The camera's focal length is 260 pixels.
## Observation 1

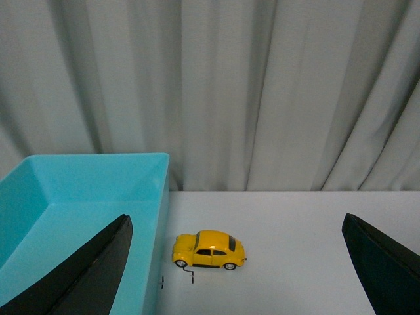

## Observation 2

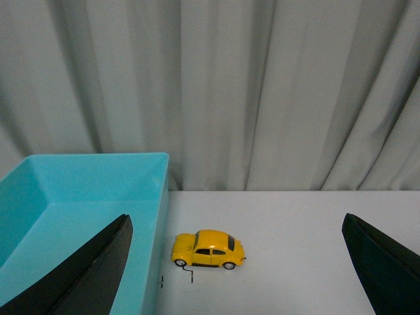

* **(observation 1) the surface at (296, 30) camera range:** 35.0 centimetres.
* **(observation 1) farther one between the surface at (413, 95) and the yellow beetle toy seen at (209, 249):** The surface at (413, 95).
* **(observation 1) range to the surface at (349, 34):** 36.0 centimetres.
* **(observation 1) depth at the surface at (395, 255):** 7.5 centimetres.
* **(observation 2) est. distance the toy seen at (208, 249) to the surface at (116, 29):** 32.5 centimetres.
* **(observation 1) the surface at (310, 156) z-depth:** 47.7 centimetres.
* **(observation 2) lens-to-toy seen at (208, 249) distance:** 36.2 centimetres.
